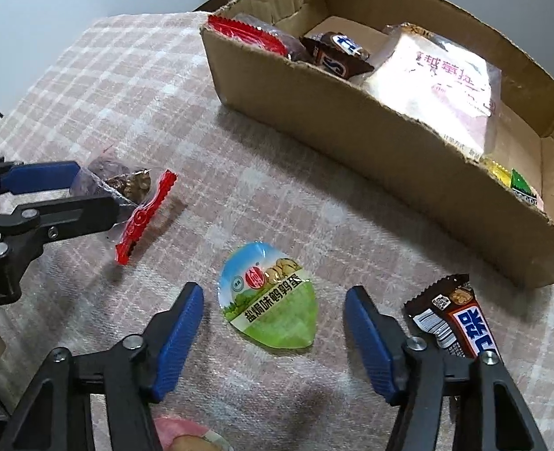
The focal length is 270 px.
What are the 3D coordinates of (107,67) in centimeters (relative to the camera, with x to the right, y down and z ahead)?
(-16.9, -15.8, 19.9)

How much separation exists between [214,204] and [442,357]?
0.129 meters

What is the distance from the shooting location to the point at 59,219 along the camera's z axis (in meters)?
0.088

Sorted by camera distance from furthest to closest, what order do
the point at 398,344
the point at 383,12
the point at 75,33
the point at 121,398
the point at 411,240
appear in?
the point at 75,33 → the point at 383,12 → the point at 411,240 → the point at 398,344 → the point at 121,398

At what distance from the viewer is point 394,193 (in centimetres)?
14.2

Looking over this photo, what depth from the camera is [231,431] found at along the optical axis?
10.4 centimetres

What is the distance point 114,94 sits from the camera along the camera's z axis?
7.20 inches

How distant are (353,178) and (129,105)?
0.176m

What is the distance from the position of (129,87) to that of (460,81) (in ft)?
0.822

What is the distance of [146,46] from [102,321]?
248 millimetres

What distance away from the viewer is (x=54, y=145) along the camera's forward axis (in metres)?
0.169

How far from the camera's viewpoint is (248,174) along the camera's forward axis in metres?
0.152

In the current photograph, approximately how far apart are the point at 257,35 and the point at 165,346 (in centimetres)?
13.0

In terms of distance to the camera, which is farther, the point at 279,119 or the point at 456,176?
the point at 279,119

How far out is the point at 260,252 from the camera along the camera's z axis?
118 millimetres

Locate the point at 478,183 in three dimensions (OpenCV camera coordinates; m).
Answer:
(0.081, -0.016, 0.087)

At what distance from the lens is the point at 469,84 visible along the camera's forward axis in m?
0.124

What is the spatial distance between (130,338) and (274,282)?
6.2 centimetres

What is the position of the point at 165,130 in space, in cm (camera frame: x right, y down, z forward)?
(-7.5, -6.4, 16.5)

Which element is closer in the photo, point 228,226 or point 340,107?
point 340,107

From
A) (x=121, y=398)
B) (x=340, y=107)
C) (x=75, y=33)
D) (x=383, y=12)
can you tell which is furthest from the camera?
(x=75, y=33)

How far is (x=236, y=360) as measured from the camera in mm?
118

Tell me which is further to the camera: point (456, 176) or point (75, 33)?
point (75, 33)
